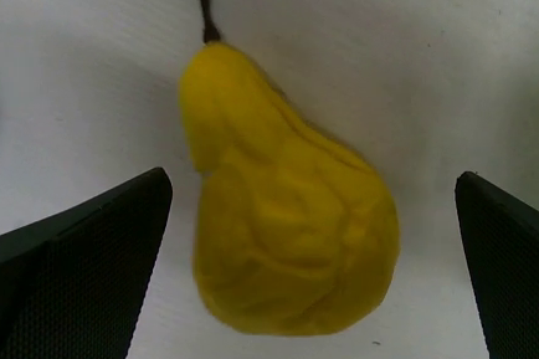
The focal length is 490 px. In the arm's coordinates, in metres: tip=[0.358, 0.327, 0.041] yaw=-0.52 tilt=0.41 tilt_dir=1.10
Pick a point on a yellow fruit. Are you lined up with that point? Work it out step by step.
Yellow fruit: pixel (297, 247)
Where the gripper would land: (311, 178)
Error right in the image ~ -0.002 m
Error up in the image ~ -0.010 m
Image right, in the arm's axes = (cos(yaw), sin(yaw)) = (cos(-0.52), sin(-0.52)) = (0.868, -0.497)
Image up, in the arm's axes = (-sin(yaw), cos(yaw)) = (0.497, 0.868)
Move = error right * image right + error up * image up = -0.002 * (0.868, -0.497) + (-0.010) * (0.497, 0.868) = (-0.007, -0.008) m
Target = tip + move = (0.358, 0.327) + (-0.007, -0.008) = (0.351, 0.319) m
Distance to move = sqrt((-0.007)**2 + (-0.008)**2) = 0.011 m
Lined up (within 0.02 m)? 0.011 < 0.02, so yes
